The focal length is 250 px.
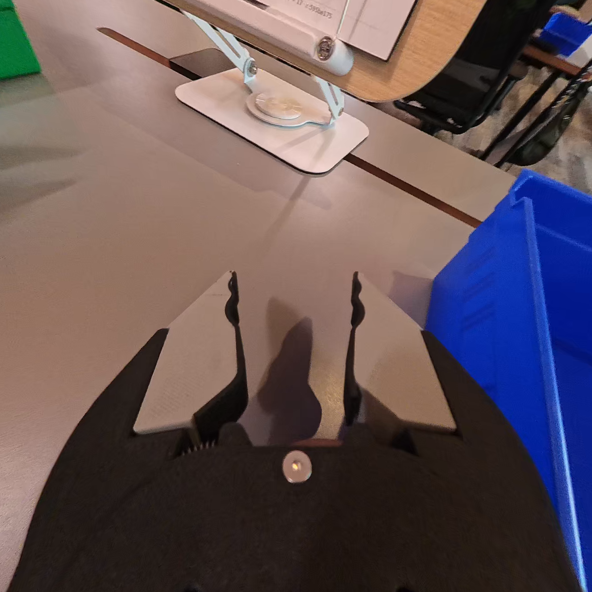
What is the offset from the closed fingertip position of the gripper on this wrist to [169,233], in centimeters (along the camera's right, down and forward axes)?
(-10.4, -3.8, 5.3)

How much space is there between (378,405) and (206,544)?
46mm

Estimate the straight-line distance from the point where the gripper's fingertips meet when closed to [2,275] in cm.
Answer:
19.3

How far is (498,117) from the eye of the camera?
2751 millimetres

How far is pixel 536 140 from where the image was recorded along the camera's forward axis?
147.4 centimetres

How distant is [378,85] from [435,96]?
5.548ft

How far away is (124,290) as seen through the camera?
17.4cm

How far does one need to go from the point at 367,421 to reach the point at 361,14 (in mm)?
239

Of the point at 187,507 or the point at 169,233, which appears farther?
the point at 169,233

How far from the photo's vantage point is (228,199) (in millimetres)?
238

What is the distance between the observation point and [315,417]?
156 mm

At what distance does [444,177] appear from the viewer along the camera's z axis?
335mm

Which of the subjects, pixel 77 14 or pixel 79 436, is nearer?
pixel 79 436

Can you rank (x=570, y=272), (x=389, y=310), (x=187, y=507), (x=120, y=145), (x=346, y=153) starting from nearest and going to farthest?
(x=187, y=507)
(x=389, y=310)
(x=570, y=272)
(x=120, y=145)
(x=346, y=153)

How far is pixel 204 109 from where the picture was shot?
0.991 ft

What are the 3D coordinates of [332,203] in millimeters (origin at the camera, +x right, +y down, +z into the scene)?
(39, -98, 265)

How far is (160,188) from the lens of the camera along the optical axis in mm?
229

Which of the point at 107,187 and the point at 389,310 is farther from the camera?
the point at 107,187

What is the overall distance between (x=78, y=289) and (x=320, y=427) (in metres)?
0.184

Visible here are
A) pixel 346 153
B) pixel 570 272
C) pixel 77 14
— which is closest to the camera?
pixel 570 272

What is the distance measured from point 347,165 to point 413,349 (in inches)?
11.35

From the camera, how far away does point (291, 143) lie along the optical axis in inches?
11.85

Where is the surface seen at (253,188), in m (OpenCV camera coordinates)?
(-0.043, -0.110, 0.253)

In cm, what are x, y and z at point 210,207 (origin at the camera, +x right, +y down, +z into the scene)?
(-7.9, -8.1, 22.9)

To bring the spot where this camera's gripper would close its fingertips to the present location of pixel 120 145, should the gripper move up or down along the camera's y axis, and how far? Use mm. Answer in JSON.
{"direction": "up", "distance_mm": 135}

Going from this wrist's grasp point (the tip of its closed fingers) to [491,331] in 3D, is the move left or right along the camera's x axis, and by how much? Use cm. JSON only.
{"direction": "right", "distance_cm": 9.7}

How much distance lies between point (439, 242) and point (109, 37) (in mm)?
533
